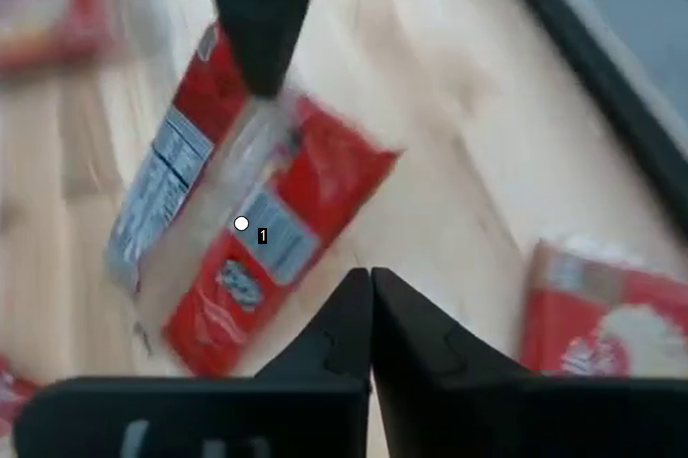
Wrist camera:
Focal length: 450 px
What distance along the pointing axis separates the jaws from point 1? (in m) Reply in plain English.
In the pointing direction, the distance still to close between the jaws and point 1 is 0.081 m.
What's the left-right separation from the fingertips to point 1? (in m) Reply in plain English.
For the fingers to line up with point 1, the hand should shift 0.045 m to the left.
